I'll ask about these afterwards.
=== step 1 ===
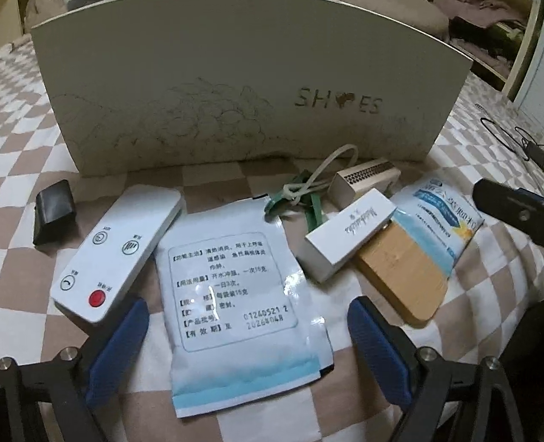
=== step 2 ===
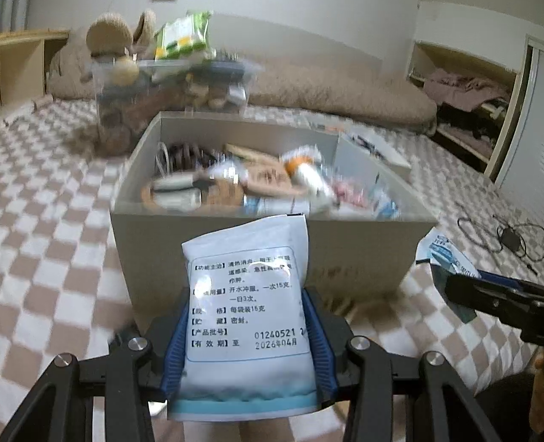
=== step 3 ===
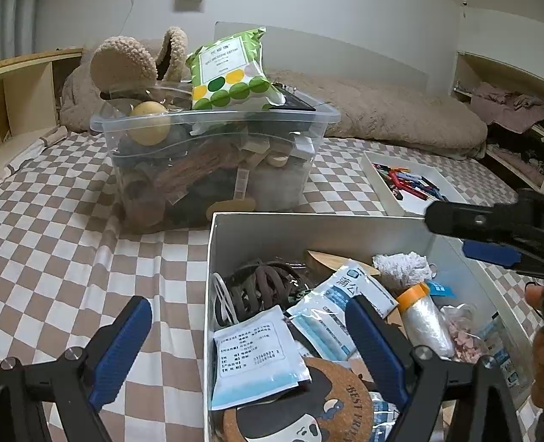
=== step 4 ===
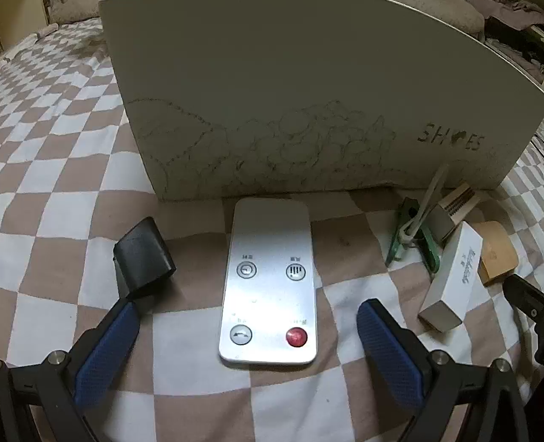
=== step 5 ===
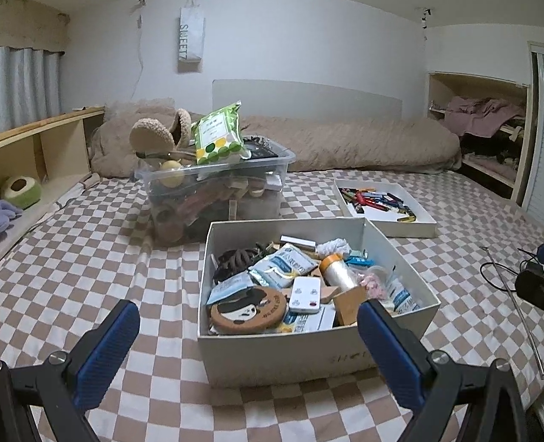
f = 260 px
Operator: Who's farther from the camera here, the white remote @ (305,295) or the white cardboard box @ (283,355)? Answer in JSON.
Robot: {"result": "white remote"}
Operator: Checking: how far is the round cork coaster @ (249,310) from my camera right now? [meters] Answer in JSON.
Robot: {"result_m": 0.305}
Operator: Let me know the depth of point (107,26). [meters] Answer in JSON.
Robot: {"result_m": 0.879}
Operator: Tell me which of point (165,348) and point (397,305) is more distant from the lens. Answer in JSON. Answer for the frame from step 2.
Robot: {"result": "point (397,305)"}
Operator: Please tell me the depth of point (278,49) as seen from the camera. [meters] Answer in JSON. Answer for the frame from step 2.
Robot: {"result_m": 1.150}
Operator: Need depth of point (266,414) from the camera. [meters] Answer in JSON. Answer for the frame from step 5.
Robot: {"result_m": 0.251}
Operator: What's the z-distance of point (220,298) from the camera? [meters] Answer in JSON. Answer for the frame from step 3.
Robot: {"result_m": 0.238}
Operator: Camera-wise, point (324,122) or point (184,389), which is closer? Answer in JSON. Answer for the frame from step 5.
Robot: {"result": "point (184,389)"}
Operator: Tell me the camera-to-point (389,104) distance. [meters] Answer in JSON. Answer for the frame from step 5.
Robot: {"result_m": 1.401}
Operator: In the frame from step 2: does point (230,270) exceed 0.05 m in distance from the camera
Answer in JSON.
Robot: {"result": true}
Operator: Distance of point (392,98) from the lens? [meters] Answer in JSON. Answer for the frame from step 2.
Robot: {"result_m": 1.115}
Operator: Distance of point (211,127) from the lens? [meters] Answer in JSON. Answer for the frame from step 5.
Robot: {"result_m": 0.554}
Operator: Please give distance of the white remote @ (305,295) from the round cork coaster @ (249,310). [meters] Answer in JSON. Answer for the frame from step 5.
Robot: {"result_m": 0.077}
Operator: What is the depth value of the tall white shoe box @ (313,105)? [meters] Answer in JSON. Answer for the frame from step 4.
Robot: {"result_m": 0.106}
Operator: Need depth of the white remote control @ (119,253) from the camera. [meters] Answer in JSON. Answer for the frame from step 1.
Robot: {"result_m": 0.102}
